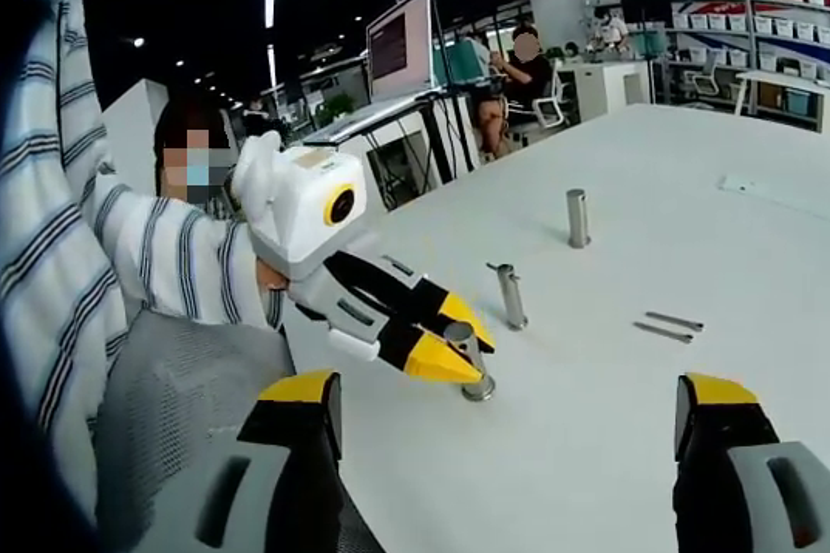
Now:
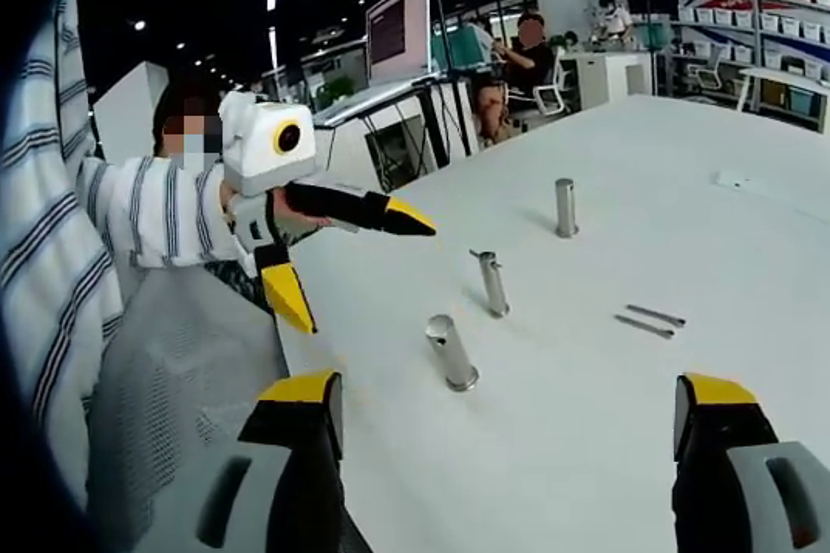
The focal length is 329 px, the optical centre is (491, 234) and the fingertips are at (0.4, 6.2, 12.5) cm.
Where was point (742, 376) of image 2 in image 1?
[744, 377]
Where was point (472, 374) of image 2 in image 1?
[489, 384]
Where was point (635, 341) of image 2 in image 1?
[652, 348]
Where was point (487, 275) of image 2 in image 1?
[506, 288]
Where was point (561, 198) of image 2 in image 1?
[573, 209]
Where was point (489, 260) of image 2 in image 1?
[507, 272]
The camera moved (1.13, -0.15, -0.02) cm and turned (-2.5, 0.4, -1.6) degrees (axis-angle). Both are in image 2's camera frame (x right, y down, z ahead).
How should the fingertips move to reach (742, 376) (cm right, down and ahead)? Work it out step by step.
Same point in image 1: (744, 377)
Lens distortion: too large to triangulate
Estimated depth ≈ 17.2 cm
Right of the camera ≈ 18.5 cm
Down from the camera ≈ 10.4 cm
Offset = (right, down, depth) - fingertips = (18.5, 10.4, 17.2) - (0.4, 6.2, 12.5) = (18.1, 4.2, 4.7) cm
Between the fingers? no
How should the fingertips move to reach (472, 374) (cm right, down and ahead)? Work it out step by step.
Same point in image 1: (489, 384)
Lens distortion: too large to triangulate
Estimated depth ≈ 22.6 cm
Right of the camera ≈ -1.4 cm
Down from the camera ≈ 10.3 cm
Offset = (right, down, depth) - fingertips = (-1.4, 10.3, 22.6) - (0.4, 6.2, 12.5) = (-1.8, 4.1, 10.1) cm
Between the fingers? no
